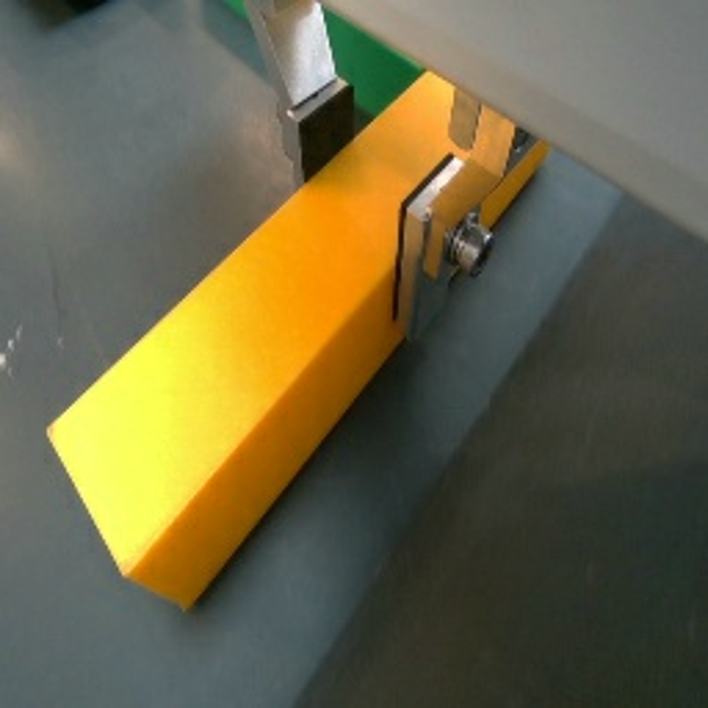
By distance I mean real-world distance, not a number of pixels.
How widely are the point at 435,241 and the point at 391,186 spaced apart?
0.106 ft

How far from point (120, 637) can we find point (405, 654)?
0.082m

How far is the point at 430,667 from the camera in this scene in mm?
91

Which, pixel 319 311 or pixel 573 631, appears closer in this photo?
pixel 573 631

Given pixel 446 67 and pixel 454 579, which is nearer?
pixel 446 67

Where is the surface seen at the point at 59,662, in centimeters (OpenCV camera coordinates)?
(-8.0, 6.5, 11.9)

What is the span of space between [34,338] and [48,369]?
13mm

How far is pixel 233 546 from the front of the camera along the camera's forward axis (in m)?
0.120

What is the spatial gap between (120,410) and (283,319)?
0.138ft

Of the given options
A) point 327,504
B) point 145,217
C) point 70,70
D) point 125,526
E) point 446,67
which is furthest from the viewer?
point 70,70

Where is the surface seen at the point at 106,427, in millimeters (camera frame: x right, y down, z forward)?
(-56, 13, 101)

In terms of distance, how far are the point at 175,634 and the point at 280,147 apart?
155mm

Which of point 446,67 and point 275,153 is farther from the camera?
point 275,153

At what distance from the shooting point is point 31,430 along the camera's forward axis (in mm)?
146

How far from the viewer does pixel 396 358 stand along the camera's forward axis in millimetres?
157

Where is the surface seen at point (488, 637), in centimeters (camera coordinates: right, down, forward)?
(2.9, 4.4, 8.8)

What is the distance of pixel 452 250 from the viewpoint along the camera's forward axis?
104mm

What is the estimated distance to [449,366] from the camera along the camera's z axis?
156 millimetres

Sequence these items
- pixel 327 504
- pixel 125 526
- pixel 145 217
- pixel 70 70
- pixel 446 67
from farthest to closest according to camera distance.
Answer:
pixel 70 70
pixel 145 217
pixel 327 504
pixel 125 526
pixel 446 67

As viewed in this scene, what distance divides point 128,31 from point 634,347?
268 millimetres

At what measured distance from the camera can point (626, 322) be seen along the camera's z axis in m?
0.125

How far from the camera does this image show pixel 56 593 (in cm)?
12.6

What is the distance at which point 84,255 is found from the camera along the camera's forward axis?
0.175 m
